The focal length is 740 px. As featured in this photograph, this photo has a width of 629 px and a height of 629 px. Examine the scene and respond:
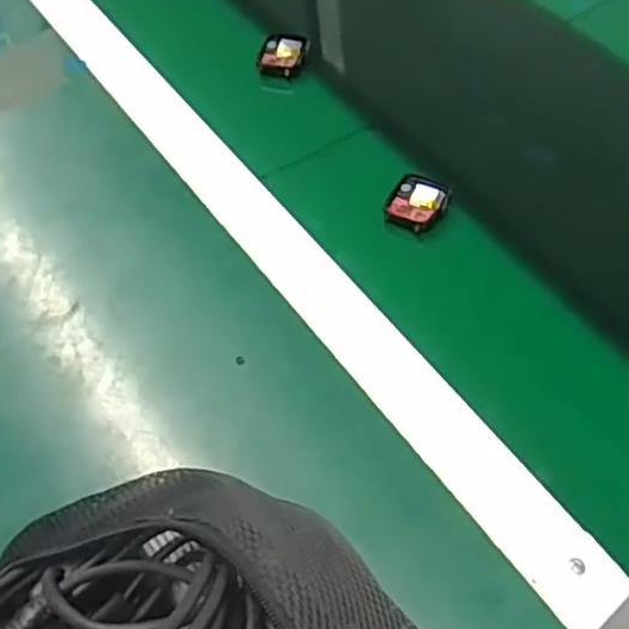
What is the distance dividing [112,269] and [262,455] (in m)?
0.180

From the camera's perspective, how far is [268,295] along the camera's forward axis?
47.8cm

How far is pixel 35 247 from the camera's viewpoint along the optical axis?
52.2cm

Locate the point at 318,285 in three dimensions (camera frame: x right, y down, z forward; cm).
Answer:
(0.4, -1.5, 47.7)

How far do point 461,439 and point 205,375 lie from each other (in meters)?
0.158

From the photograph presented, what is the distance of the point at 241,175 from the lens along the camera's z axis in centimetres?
55.1

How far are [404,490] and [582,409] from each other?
0.363 feet

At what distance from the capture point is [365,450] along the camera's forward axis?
402mm

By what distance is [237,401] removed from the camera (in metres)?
0.430

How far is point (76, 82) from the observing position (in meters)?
0.638

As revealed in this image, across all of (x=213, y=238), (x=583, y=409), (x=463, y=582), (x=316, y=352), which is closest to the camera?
(x=463, y=582)

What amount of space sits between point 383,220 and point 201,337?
5.76 inches

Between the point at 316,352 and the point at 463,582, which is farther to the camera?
the point at 316,352

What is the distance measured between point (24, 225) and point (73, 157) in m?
0.075

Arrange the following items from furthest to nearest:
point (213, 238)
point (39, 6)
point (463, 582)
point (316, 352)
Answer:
point (39, 6) > point (213, 238) > point (316, 352) > point (463, 582)

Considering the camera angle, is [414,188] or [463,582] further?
[414,188]

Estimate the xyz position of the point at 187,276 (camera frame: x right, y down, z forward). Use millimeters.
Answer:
(-82, -21, 498)

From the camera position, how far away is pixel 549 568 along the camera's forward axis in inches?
13.73

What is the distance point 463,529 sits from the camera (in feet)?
1.195

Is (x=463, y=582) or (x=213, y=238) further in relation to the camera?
(x=213, y=238)

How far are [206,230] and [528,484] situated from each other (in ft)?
0.909

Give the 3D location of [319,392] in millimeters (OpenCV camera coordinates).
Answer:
(4, 48, 426)

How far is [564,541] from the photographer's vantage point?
356mm
